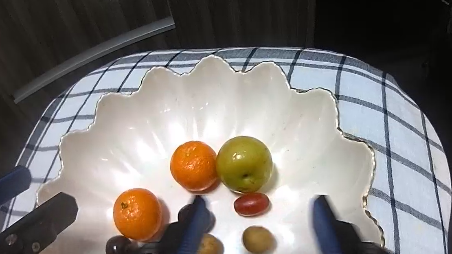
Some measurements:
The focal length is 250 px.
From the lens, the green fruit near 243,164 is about 19.1 cm away.
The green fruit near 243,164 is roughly 4.5 cm across.
